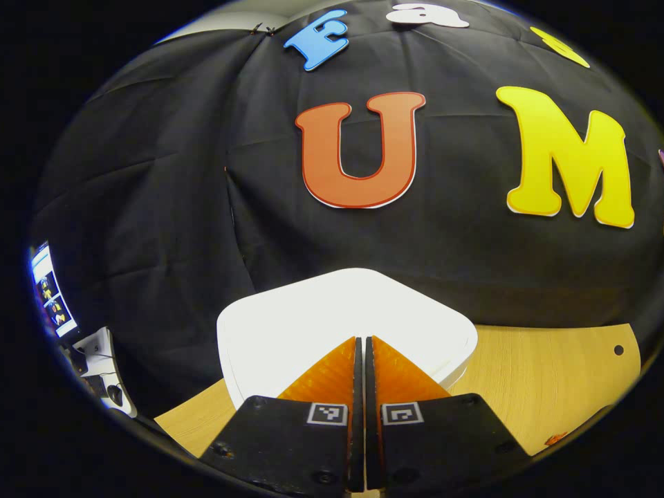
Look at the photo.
Q: Farther one, the spot at pixel (476, 372) or the spot at pixel (267, 133)?
A: The spot at pixel (267, 133)
Q: i need the depth for the spot at pixel (521, 133)
A: Roughly 0.227 meters
Q: Please determine whether the spot at pixel (342, 200) is closer to the camera than the spot at pixel (217, 144). (yes/no)
A: Yes
Q: What's the depth of the spot at pixel (540, 241) in this frame?
A: Roughly 0.271 meters
Q: 0.9 meters — is the spot at pixel (438, 282) closer than that to the camera? (yes/no)
A: Yes
Q: Roughly how far is the spot at pixel (217, 144) from the spot at pixel (476, 372) in the actual scene?
A: Roughly 0.970 meters
